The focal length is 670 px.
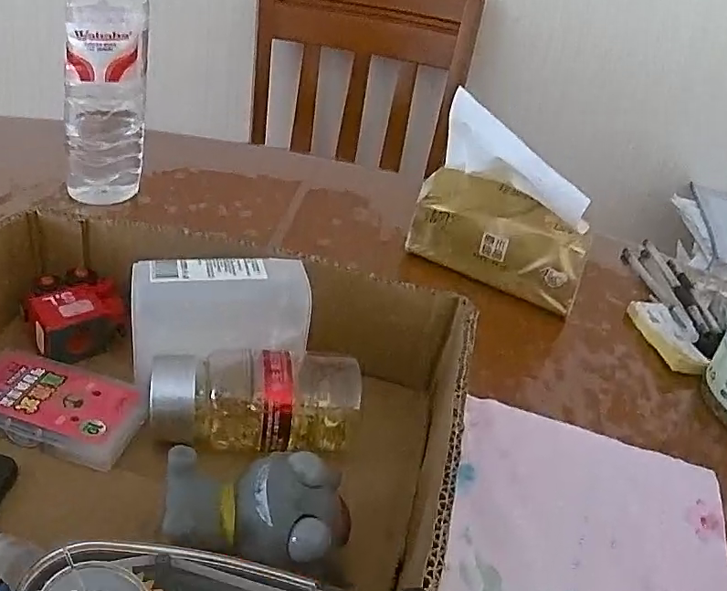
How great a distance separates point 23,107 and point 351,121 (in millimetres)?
714

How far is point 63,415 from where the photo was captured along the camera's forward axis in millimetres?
280

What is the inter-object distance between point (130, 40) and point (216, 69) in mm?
848

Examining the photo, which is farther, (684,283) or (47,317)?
(684,283)

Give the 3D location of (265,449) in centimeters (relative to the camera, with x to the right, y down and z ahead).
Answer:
(-4.4, 6.9, 29.7)

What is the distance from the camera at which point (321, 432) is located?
0.295 m

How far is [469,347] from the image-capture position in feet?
1.005

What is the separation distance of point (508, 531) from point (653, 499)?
0.104 meters

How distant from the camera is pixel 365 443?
32.5 cm

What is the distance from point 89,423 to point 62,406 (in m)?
0.017

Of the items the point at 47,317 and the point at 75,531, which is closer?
the point at 75,531

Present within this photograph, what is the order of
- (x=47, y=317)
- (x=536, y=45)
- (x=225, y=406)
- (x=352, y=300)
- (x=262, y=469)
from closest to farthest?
(x=262, y=469), (x=225, y=406), (x=47, y=317), (x=352, y=300), (x=536, y=45)

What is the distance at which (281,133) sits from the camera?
125.0 cm

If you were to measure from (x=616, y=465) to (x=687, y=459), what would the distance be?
0.212ft

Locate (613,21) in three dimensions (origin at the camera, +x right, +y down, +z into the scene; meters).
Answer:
(0.471, -0.508, 1.111)

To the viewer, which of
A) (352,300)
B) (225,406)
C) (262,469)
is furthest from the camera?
(352,300)

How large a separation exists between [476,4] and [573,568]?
3.348 ft

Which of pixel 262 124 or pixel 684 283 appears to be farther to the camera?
pixel 262 124

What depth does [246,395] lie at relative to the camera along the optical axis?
0.924ft

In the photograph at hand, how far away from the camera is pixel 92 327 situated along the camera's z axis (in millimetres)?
328

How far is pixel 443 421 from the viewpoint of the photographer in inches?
11.33

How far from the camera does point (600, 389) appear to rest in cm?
42.8

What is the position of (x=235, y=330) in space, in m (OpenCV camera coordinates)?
(-0.058, 0.016, 0.305)
